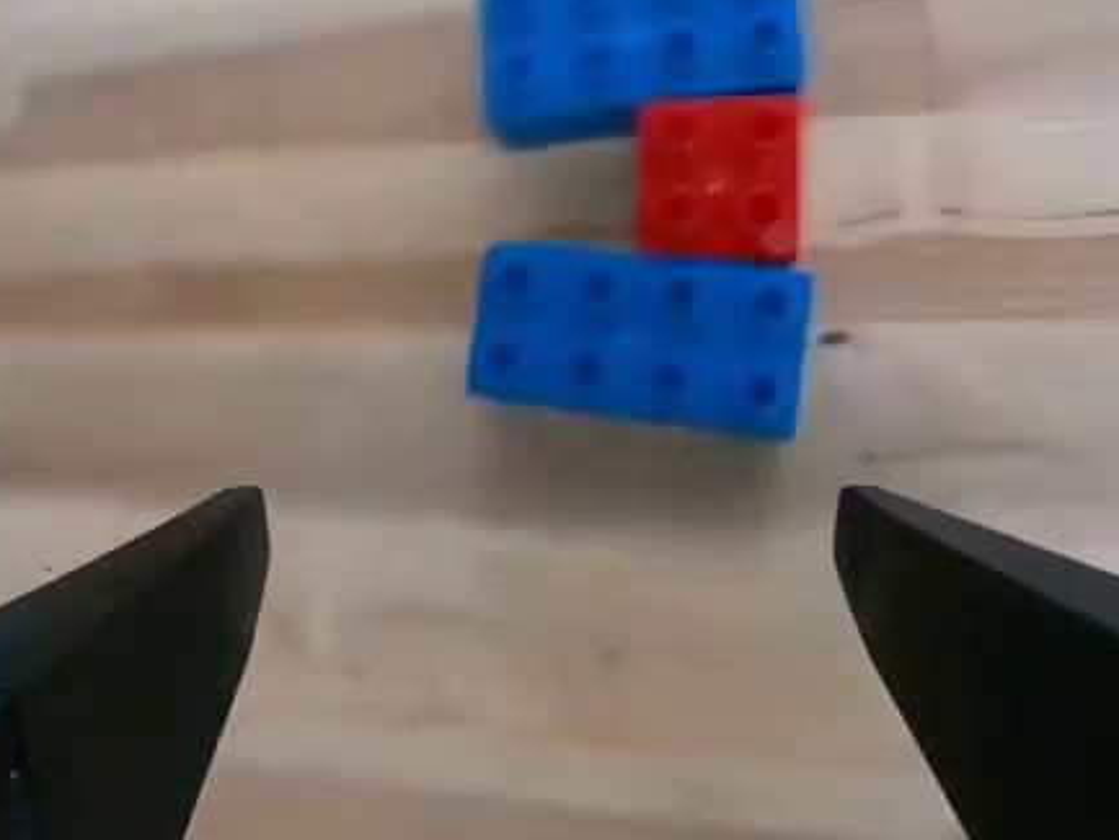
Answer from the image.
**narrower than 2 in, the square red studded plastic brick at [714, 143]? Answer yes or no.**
Yes.

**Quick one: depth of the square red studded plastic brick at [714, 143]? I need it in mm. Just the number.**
169

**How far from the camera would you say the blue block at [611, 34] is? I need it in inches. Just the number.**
7.0

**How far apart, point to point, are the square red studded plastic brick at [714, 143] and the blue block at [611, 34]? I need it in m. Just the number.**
0.033

